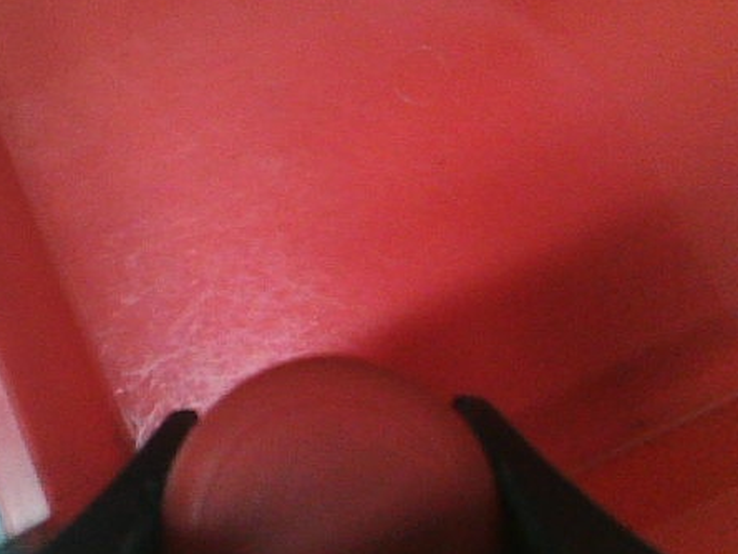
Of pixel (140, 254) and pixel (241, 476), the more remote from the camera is pixel (140, 254).
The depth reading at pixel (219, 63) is 0.229 m.
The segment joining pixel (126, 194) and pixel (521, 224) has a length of 0.109 m.
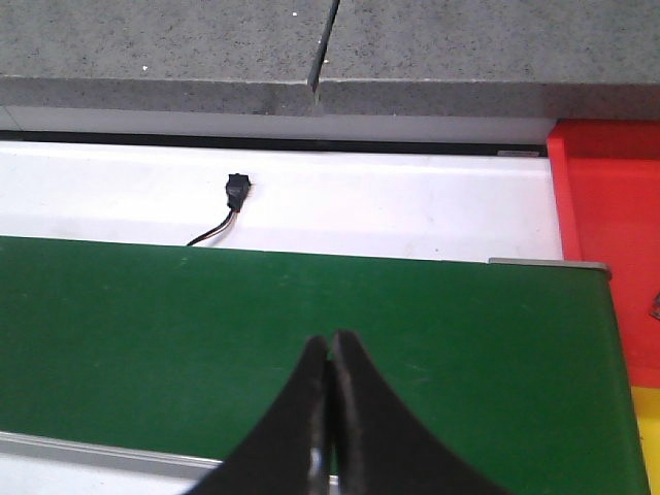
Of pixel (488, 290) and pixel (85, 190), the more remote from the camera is pixel (85, 190).
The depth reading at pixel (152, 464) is 0.319 m.
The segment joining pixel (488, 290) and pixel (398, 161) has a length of 0.212 m.
